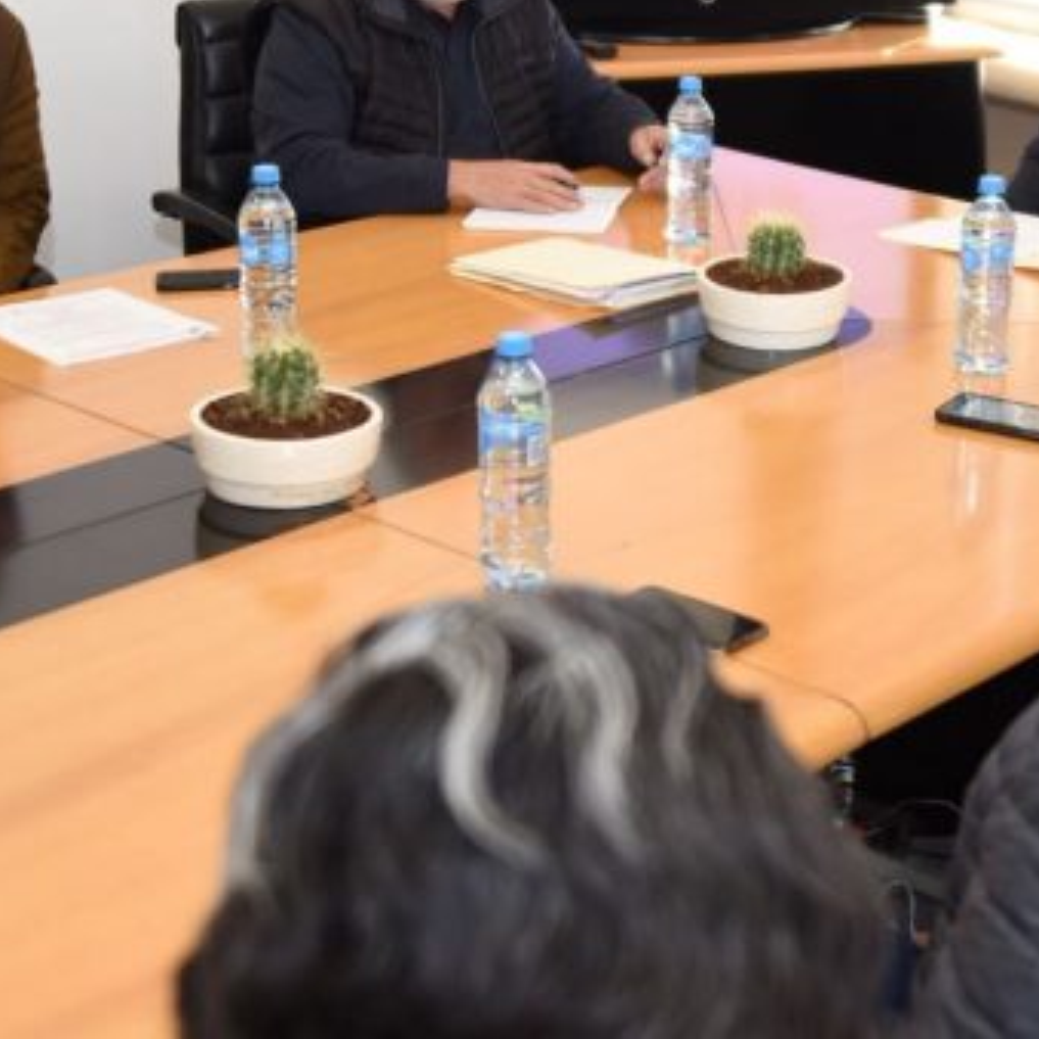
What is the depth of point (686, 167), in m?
3.395
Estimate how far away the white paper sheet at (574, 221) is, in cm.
332.8
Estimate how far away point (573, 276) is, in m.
3.014
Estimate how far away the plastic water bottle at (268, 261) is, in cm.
271.9
